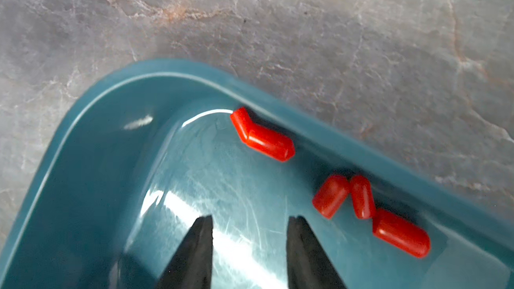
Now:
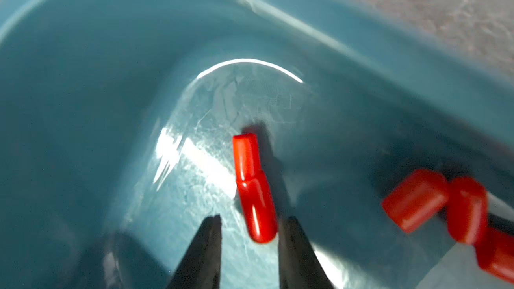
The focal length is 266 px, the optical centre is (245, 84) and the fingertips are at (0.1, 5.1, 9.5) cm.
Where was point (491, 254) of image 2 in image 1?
[378, 224]
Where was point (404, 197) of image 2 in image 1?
[323, 195]
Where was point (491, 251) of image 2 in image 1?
[378, 222]
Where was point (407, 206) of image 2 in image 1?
[326, 201]
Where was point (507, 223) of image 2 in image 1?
[384, 203]
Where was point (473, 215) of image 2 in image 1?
[365, 199]
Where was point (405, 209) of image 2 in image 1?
[325, 203]
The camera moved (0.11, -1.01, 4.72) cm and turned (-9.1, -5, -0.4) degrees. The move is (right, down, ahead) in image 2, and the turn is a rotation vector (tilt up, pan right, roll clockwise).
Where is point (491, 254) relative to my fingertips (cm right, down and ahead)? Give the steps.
In image 1: (378, 224)
Lens distortion: small
Corrected for the turn = (378, 224) rotated by (9.1, 5, 0.4) degrees = (397, 180)
Parallax in x = 397 - 491 = -94 px
Pixels from centre = 397 - 245 = 152 px
Depth = (focal length × move right - pixels from centre × move ahead) / parallax = (266 × 0.11 - 152 × 4.72) / (-94) = (29.26 - 717.44) / (-94) = -688.18 / (-94) = 7.3 cm
Right of the camera ≈ 6.8 cm
Down from the camera ≈ 4.4 cm
From the fingertips = (right, down, depth) - fingertips = (6.8, 4.4, 7.3) - (0.1, 5.1, 9.5) = (6.7, -0.7, -2.2) cm
Between the fingers? no
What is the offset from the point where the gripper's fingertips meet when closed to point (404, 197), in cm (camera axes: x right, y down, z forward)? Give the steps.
In image 1: (323, 195)
Lens distortion: small
Corrected for the turn = (323, 195) rotated by (9.1, 5, 0.4) degrees = (344, 151)
Parallax in x = 344 - 404 = -60 px
Pixels from centre = 344 - 245 = 99 px
Depth = (focal length × move right - pixels from centre × move ahead) / parallax = (266 × 0.11 - 99 × 4.72) / (-60) = (29.26 - 467.28) / (-60) = -438.02 / (-60) = 7.3 cm
Right of the camera ≈ 4.4 cm
Down from the camera ≈ 2.9 cm
From the fingertips = (right, down, depth) - fingertips = (4.4, 2.9, 7.3) - (0.1, 5.1, 9.5) = (4.3, -2.2, -2.2) cm
Between the fingers? no
